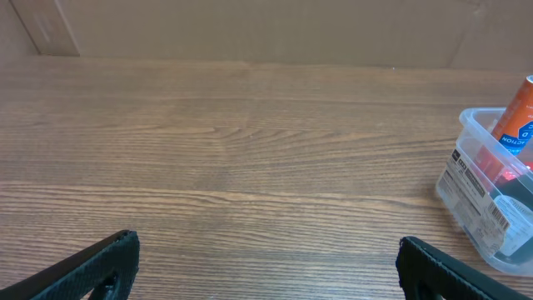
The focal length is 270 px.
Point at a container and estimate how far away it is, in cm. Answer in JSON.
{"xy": [487, 199], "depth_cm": 23.3}
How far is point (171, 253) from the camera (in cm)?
25.0
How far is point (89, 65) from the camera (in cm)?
55.8
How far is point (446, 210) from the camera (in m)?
0.294
